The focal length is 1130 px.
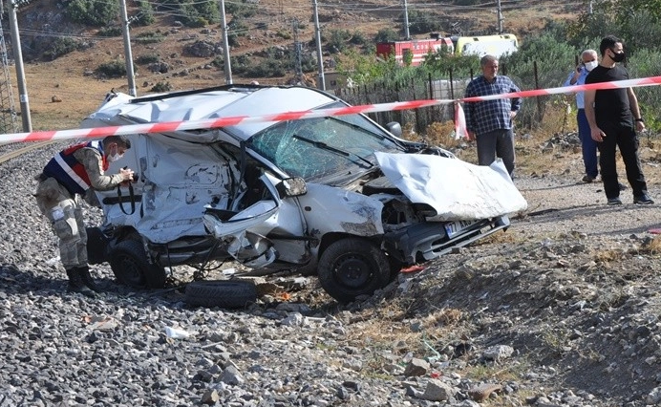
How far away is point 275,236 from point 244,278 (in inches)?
68.4

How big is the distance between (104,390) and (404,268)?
150 inches

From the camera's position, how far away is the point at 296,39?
63.8 m

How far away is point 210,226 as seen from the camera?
9431mm

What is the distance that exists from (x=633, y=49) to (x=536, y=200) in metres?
16.4

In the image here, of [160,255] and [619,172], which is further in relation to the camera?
[619,172]

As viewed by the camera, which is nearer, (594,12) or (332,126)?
(332,126)

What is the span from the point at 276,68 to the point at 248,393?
71998mm

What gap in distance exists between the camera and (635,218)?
436 inches

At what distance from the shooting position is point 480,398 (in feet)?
21.3

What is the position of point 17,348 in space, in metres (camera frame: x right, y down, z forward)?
(-2.19, 1.01, 7.87)

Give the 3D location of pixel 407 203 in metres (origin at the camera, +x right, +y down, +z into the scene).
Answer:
(0.65, 0.00, 9.56)

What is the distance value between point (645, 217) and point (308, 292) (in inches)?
133

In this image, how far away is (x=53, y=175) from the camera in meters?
9.96

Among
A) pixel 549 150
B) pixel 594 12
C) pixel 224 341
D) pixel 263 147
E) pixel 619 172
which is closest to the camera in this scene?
pixel 224 341

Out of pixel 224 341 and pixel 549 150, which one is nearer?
pixel 224 341

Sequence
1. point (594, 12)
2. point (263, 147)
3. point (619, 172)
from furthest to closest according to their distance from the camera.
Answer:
point (594, 12) → point (619, 172) → point (263, 147)

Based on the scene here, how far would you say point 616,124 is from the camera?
455 inches

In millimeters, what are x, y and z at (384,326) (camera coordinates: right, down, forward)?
(420, 956, 8782)

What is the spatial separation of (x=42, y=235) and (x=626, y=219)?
739 centimetres

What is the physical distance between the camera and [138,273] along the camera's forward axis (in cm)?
1070

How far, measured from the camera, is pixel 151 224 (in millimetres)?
10340

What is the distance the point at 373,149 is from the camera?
10399mm
